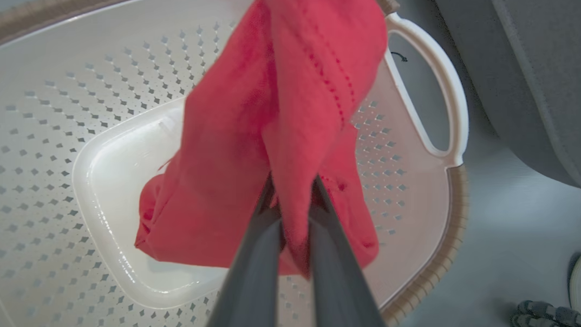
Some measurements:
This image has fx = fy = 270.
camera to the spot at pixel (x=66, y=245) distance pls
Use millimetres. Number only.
203

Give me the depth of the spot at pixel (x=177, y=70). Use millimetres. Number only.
224

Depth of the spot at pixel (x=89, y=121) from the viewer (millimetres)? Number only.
222

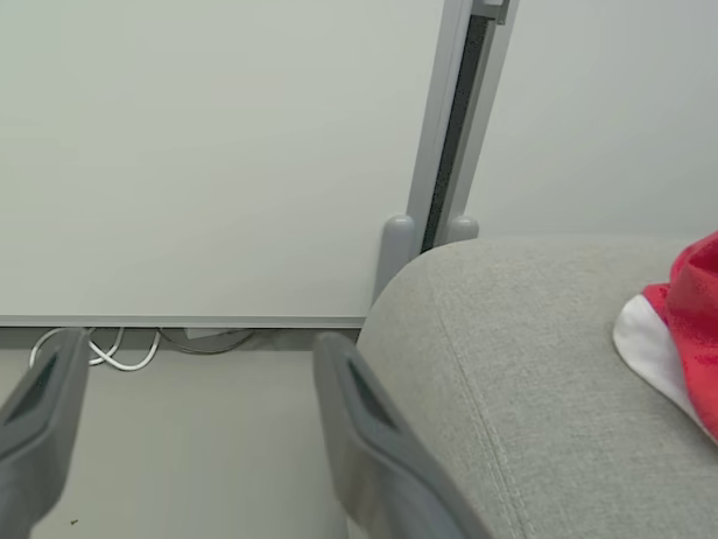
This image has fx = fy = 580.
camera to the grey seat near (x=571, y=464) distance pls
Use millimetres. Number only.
293

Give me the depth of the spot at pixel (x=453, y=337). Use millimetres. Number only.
397

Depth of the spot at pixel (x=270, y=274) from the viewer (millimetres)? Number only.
789

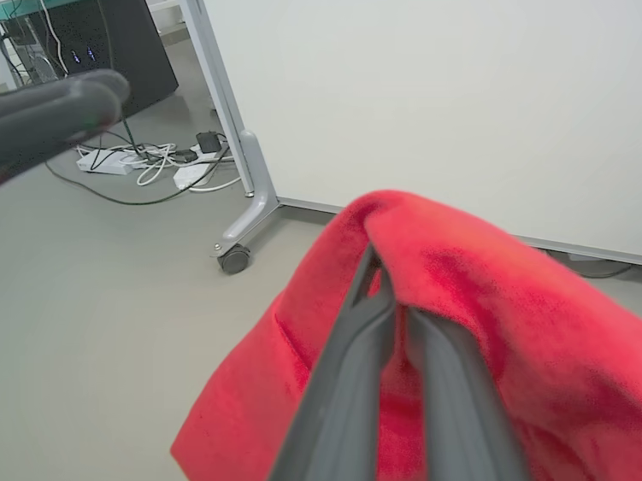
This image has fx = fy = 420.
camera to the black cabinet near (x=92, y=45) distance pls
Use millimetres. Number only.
1655

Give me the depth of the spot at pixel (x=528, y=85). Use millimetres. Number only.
540

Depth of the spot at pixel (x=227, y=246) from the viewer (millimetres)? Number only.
905

